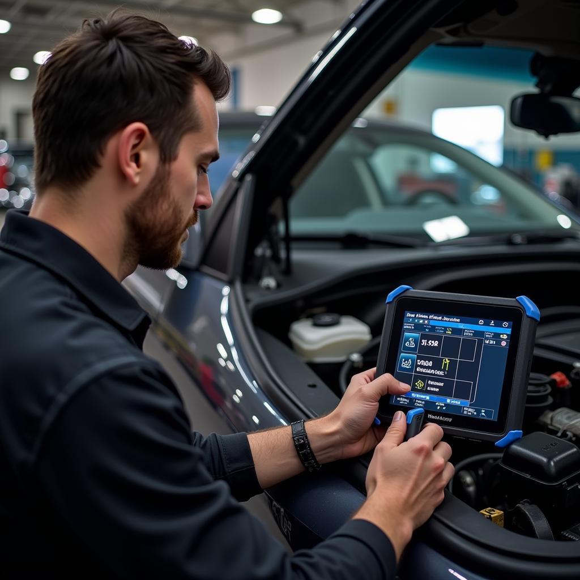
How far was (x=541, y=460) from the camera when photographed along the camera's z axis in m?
1.02

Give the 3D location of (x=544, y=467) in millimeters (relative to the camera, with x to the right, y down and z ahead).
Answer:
(405, 283, 1015)

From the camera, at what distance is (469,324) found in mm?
1120

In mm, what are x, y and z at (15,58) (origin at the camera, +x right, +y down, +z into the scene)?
(-8844, -7457, 20547)

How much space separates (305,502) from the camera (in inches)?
42.5

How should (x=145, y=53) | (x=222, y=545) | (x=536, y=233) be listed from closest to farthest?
(x=222, y=545) → (x=145, y=53) → (x=536, y=233)

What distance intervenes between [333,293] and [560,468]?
963 mm

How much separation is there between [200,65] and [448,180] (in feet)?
14.3

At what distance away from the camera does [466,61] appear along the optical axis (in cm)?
230

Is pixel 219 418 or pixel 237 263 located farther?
pixel 237 263

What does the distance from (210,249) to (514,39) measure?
109 centimetres

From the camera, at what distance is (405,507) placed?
2.96ft

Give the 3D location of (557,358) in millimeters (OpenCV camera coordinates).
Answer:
(630, 162, 1504)

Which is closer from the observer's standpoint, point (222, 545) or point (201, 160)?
point (222, 545)

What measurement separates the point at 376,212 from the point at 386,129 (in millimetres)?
602

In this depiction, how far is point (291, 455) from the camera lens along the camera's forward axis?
1.14 meters

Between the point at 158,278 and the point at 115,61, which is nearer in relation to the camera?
the point at 115,61

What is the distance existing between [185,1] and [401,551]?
1454 centimetres

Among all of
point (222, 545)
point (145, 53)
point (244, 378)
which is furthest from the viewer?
point (244, 378)

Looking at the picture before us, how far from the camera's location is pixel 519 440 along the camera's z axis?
1.07 m

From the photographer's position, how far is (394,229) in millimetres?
2488

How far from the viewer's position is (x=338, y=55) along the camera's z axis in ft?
4.89

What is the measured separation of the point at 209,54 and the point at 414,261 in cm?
105
